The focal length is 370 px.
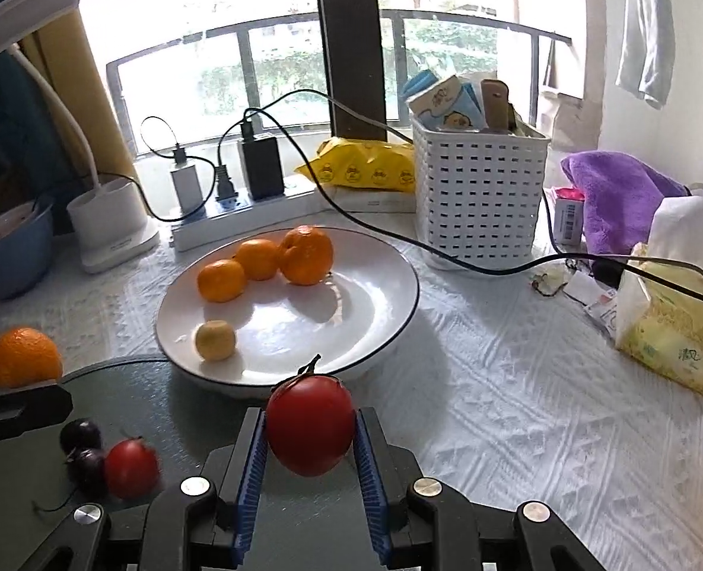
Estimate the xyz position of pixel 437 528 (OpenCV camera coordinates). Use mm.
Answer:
(19, 49, 62)

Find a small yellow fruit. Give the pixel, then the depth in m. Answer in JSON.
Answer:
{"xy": [215, 339], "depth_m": 0.201}

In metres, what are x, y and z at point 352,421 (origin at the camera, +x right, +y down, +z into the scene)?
(0.001, 0.042, 0.109)

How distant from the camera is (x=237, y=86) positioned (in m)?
1.592

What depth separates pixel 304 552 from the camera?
4.96 inches

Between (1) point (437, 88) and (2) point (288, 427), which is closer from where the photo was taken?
(2) point (288, 427)

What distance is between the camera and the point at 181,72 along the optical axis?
1.485m

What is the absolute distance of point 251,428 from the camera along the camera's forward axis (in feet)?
0.323

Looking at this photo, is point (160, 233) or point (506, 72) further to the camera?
point (506, 72)

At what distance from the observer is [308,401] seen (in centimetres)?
10.6

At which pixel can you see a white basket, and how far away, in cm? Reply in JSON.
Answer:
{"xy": [480, 195], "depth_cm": 25.6}

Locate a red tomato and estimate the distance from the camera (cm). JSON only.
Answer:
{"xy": [311, 425], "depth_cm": 10.3}

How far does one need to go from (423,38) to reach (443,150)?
5.888ft

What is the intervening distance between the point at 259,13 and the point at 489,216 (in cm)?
177.8

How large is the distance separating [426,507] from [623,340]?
0.218 metres

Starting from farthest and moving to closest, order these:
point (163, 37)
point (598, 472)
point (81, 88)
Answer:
point (163, 37)
point (81, 88)
point (598, 472)

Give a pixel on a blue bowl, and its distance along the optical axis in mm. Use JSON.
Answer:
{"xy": [6, 249], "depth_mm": 259}

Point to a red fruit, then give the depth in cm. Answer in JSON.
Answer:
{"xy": [131, 466], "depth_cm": 13.4}

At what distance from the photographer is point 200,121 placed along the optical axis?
168.4 cm

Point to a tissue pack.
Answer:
(682, 326)

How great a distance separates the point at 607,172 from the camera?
295mm

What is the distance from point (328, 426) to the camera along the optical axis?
10.4 cm

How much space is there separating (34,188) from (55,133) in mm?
127
